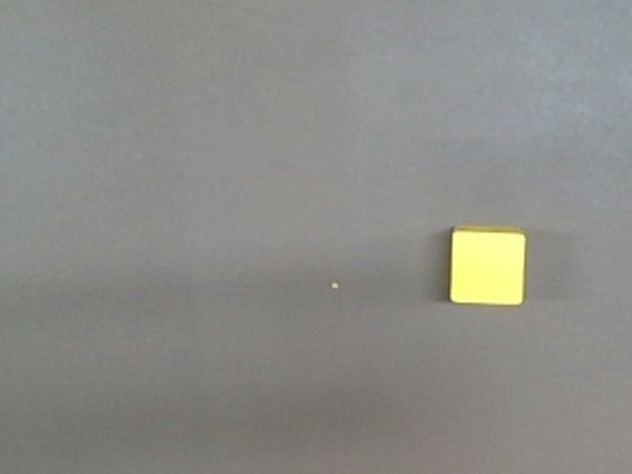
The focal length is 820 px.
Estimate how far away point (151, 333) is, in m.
0.629
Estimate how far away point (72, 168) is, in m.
0.604
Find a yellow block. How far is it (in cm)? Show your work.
Pixel: (487, 254)
Edges: (488, 227), (488, 303)
Apparent size = 303 - 227 = 76 px
Real size ~ 5.3 cm
Depth = focal length * real size / apparent size = 820 * 5.3 / 76 = 57.2 cm
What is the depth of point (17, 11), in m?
0.581
